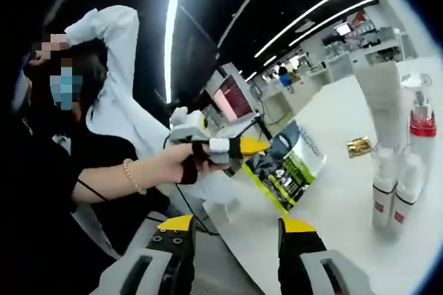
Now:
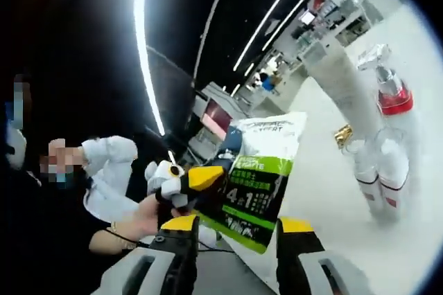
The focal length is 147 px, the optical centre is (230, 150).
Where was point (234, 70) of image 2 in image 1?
[255, 57]
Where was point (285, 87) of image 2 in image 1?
[302, 87]
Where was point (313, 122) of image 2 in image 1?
[327, 126]
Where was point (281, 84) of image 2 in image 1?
[298, 84]
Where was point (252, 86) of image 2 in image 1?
[269, 76]
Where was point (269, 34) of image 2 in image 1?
[300, 32]
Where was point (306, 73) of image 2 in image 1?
[328, 80]
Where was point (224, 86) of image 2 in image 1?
[240, 70]
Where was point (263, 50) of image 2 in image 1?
[289, 45]
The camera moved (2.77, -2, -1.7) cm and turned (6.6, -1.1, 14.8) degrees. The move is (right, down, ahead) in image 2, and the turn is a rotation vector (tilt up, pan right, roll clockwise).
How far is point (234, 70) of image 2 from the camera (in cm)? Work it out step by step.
Match in image 1: (255, 57)
Lens distortion: too large to triangulate
Depth by eye ≈ 522.6 cm
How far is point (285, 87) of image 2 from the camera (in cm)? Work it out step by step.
Match in image 1: (302, 87)
Lens distortion: too large to triangulate
Depth by eye ≈ 248.9 cm
